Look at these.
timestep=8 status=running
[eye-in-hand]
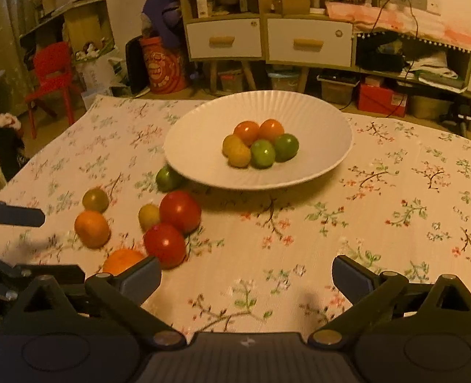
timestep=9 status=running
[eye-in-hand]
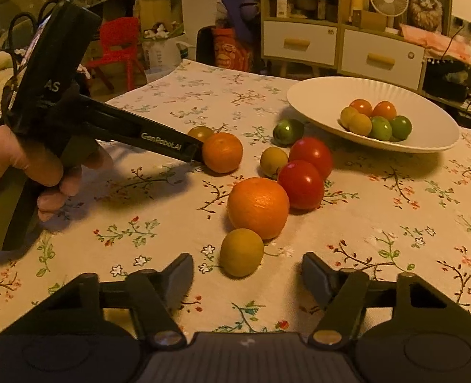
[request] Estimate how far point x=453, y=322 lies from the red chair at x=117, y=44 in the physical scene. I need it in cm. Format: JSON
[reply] {"result_cm": 192.3}
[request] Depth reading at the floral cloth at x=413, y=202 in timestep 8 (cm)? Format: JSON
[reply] {"result_cm": 23.1}
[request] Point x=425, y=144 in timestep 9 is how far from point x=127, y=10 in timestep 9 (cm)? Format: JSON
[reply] {"result_cm": 202.3}
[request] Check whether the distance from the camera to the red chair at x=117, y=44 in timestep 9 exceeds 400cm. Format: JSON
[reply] {"result": false}
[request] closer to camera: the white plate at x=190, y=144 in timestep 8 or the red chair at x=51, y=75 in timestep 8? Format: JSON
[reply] {"result": "white plate"}
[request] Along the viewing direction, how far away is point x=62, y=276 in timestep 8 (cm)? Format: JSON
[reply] {"result_cm": 15.7}
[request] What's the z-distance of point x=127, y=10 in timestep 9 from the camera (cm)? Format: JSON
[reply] {"result_cm": 151.1}
